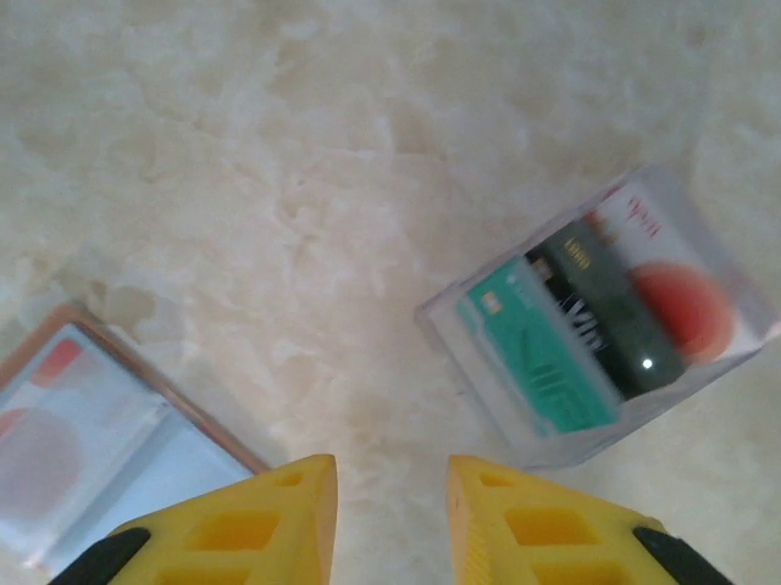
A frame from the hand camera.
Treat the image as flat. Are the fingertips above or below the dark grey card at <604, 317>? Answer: The fingertips appear below the dark grey card at <604, 317> in the image.
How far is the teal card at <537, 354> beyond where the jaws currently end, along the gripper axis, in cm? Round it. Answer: The teal card at <537, 354> is 13 cm ahead.
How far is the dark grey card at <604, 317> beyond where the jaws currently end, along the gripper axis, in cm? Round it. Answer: The dark grey card at <604, 317> is 13 cm ahead.
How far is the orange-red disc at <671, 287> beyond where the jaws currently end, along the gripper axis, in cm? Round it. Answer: The orange-red disc at <671, 287> is 13 cm ahead.
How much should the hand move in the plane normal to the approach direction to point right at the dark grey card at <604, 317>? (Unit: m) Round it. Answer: To center the dark grey card at <604, 317> on the tool axis, the gripper moves 0.10 m to the right and 0.03 m down.
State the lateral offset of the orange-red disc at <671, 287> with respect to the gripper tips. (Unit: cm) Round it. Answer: That's 13 cm to the right.
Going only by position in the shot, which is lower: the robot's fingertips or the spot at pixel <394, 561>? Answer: In the shot, the spot at pixel <394, 561> appears lower than the robot's fingertips.
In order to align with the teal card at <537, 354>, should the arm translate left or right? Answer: right
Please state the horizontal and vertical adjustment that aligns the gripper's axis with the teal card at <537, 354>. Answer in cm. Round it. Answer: The alignment correction needed for the teal card at <537, 354> in the end effector's frame is 7 cm to the right and 5 cm down.
